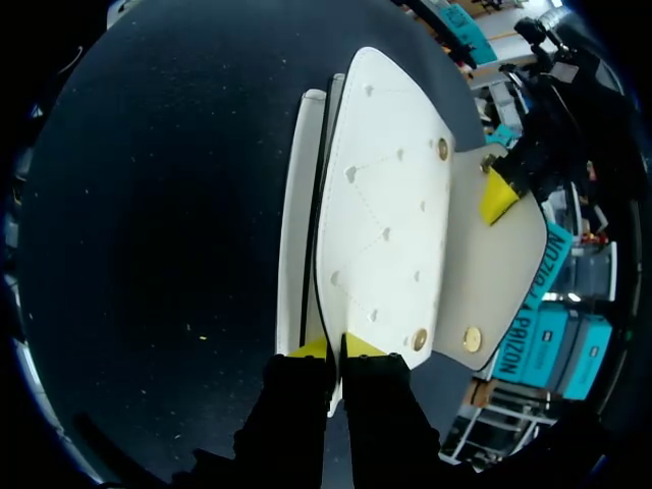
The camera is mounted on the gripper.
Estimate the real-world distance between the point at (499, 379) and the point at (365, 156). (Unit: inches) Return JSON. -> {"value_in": 46.6}
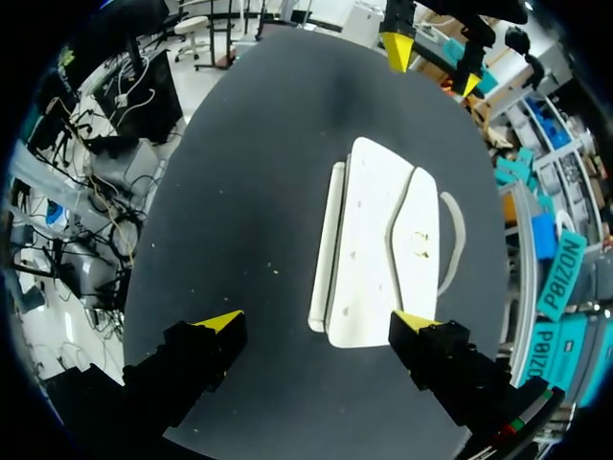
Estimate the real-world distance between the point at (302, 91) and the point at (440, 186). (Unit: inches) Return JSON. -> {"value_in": 11.0}
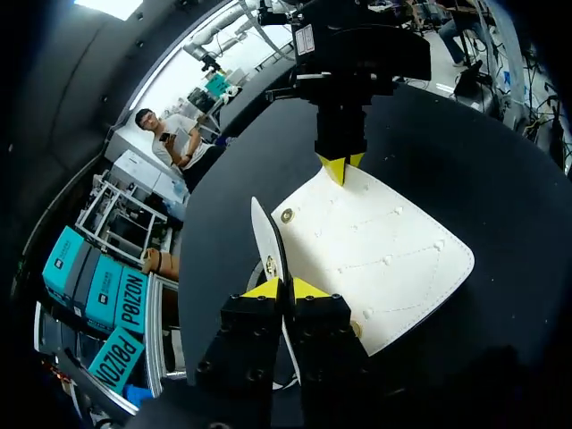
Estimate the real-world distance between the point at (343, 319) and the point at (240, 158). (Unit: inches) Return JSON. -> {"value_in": 20.5}
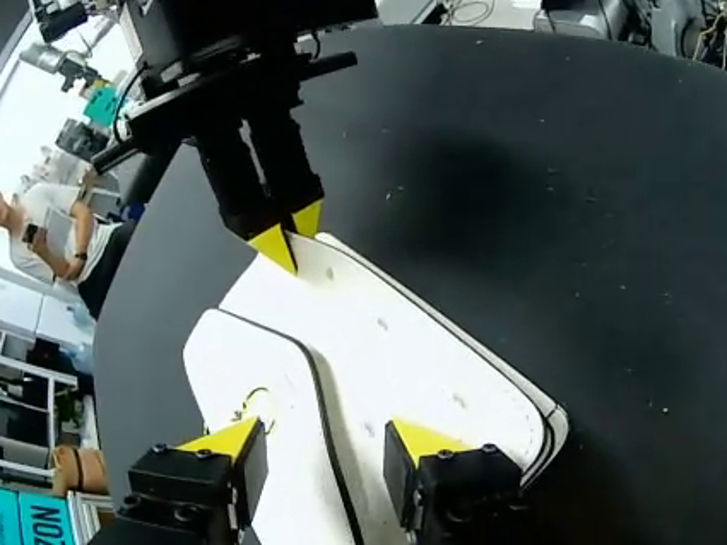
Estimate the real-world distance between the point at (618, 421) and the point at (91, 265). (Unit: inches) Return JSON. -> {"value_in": 68.5}
